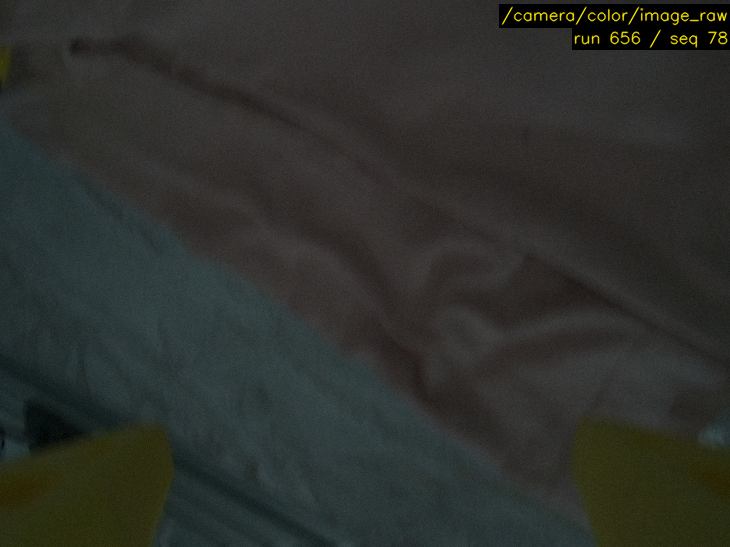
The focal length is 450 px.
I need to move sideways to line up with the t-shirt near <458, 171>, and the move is 4.0 centimetres right.
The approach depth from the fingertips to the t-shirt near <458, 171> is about 12.9 centimetres.
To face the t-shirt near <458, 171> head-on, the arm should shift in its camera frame up.
